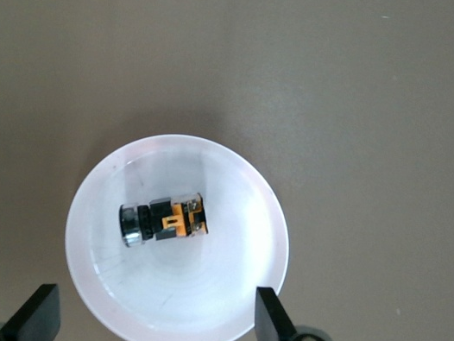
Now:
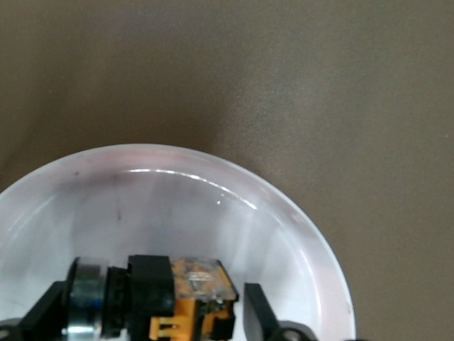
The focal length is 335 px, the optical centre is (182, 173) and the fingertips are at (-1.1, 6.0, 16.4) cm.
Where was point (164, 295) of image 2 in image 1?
[166, 207]
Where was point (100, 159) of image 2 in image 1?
[124, 154]
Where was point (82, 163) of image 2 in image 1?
[115, 159]
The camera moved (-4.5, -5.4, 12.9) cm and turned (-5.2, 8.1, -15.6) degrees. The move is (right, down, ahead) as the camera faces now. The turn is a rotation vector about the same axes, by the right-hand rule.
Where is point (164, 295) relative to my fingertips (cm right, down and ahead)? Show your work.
In image 1: (166, 207)
Lens distortion: small
Without the rotation = (166, 207) rotated by (5.2, -8.1, 15.6) degrees = (114, 165)
Shift in y = 165 - 295 = -130 px
Pixels from centre = 165 - 173 = -8 px
Depth = (focal length × move down - pixels from centre × move ahead) / shift = (335 × (-5.4) - (-8) × 12.9) / (-130) = (-1809 - (-103.2)) / (-130) = -1705.8 / (-130) = 13.1 cm
Right of the camera = (x - centre x) × depth / focal length = (164 - 182) × 13.1 / 335 = -0.7 cm
Down from the camera = (y - centre y) × depth / focal length = (295 - 173) × 13.1 / 335 = 4.8 cm
Offset = (right, down, depth) - fingertips = (-0.7, 4.8, 13.1) - (-1.1, 6.0, 16.4) = (0.4, -1.2, -3.3) cm
If I closed now, would that point be between the fingertips? maybe
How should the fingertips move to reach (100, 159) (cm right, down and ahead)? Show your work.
In image 1: (124, 154)
Lens distortion: small
Without the rotation = (124, 154) rotated by (5.2, -8.1, 15.6) degrees = (85, 100)
Shift in y = 100 - 159 = -59 px
Pixels from centre = 100 - 173 = -73 px
Depth = (focal length × move down - pixels from centre × move ahead) / shift = (335 × (-5.4) - (-73) × 12.9) / (-59) = (-1809 - (-941.7)) / (-59) = -867.3 / (-59) = 14.7 cm
Right of the camera = (x - centre x) × depth / focal length = (100 - 182) × 14.7 / 335 = -3.6 cm
Down from the camera = (y - centre y) × depth / focal length = (159 - 173) × 14.7 / 335 = -0.6 cm
Offset = (right, down, depth) - fingertips = (-3.6, -0.6, 14.7) - (-1.1, 6.0, 16.4) = (-2.5, -6.6, -1.7) cm
If I closed now, would that point be between the fingertips? no
